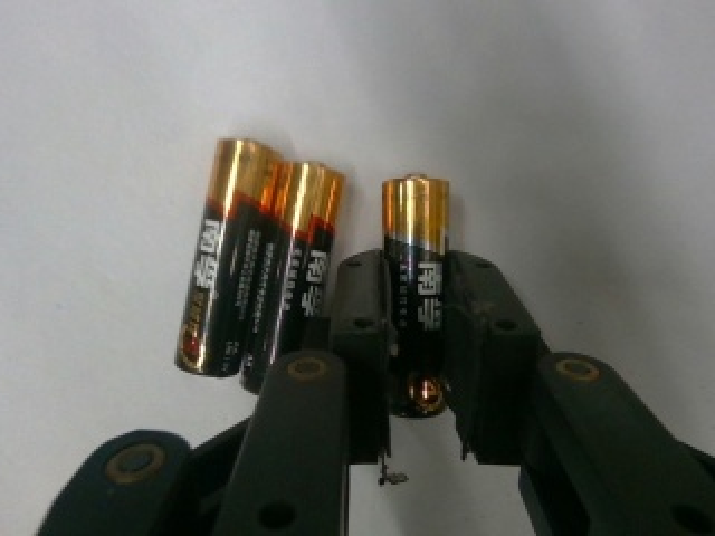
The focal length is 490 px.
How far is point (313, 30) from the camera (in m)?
0.113
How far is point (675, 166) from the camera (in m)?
0.118
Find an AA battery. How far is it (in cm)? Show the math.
Location: (414, 195)
Edges: (415, 175), (415, 416)
Apparent size = 416 - 175 = 241 px
Actual size ≈ 4.5 cm
Depth = focal length × actual size / apparent size = 490 × 4.5 / 241 = 9.1 cm
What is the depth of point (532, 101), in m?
0.116
